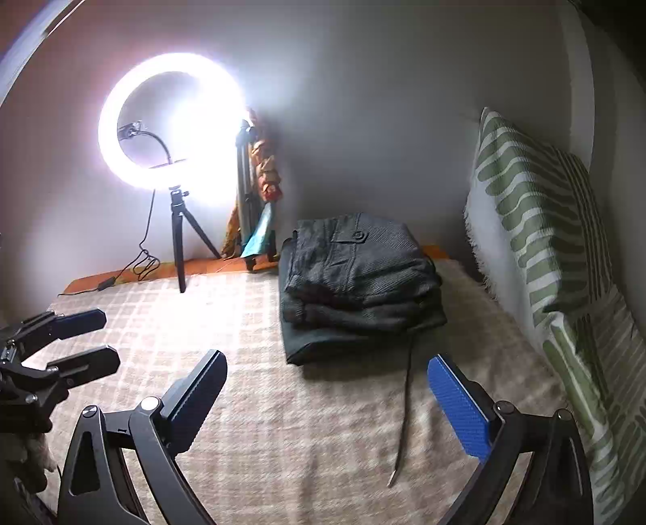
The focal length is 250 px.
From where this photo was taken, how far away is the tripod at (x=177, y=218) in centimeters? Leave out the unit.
43.1

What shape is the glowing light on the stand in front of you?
a ring

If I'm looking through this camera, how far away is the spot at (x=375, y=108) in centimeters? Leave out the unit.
42.8

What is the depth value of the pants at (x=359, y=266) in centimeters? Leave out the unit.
35.1

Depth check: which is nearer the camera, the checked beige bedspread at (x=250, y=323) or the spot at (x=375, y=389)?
spot at (x=375, y=389)

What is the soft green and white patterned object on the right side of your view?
a pillow

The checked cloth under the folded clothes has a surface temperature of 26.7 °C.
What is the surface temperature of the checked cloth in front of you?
26.7 °C

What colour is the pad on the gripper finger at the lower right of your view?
blue

